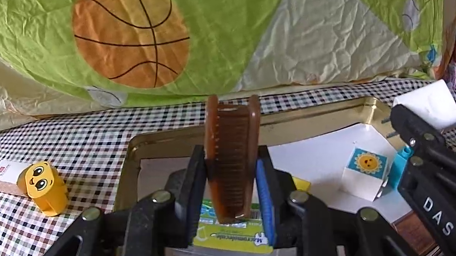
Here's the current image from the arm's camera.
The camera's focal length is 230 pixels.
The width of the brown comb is 0.9 inches.
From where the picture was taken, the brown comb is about 3.9 inches away.
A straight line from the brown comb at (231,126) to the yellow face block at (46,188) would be 8.3 inches long.
